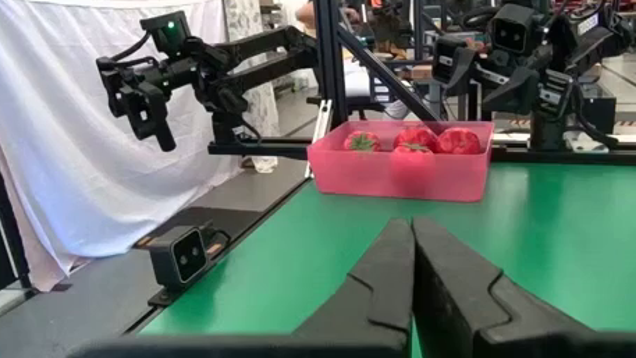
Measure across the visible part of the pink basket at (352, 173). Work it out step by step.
Physical size ≈ 25.1 cm
Edge pixels: (309, 161), (489, 161)
Apparent size = 489 - 309 = 180 px
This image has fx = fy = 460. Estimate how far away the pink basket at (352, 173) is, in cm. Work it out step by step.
Distance = focal length * physical size / apparent size = 460 * 25.1 / 180 = 64.1 cm
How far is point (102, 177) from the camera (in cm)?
258.2
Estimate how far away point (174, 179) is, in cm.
310.8
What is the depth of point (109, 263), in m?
2.49
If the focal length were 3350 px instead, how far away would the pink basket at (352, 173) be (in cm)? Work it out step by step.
Distance = focal length * physical size / apparent size = 3350 * 25.1 / 180 = 467.1 cm
